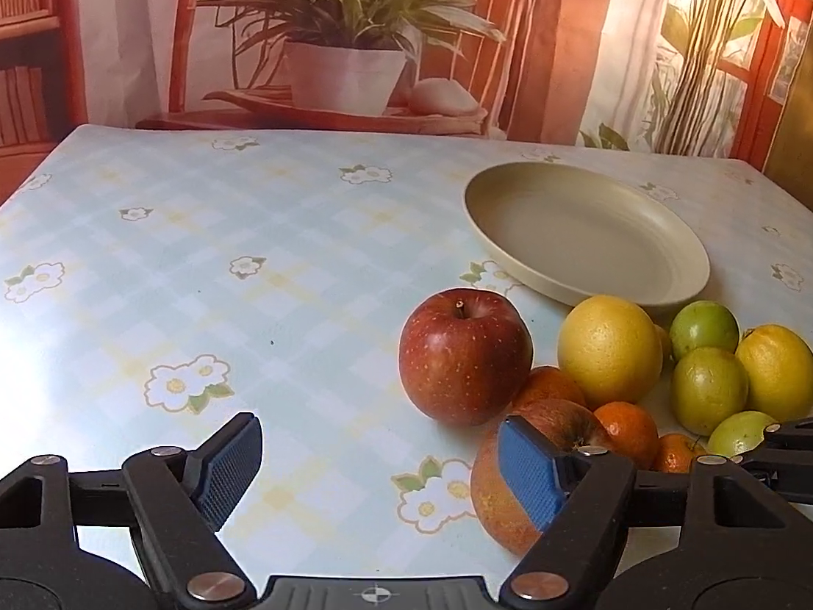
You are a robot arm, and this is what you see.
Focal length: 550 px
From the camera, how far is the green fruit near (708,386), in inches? 9.4
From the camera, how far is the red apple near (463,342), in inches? 8.8
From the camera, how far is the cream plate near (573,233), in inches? 16.0
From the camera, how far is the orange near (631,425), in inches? 8.6
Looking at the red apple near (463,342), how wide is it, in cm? 5.9
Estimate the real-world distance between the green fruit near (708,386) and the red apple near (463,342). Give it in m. 0.137
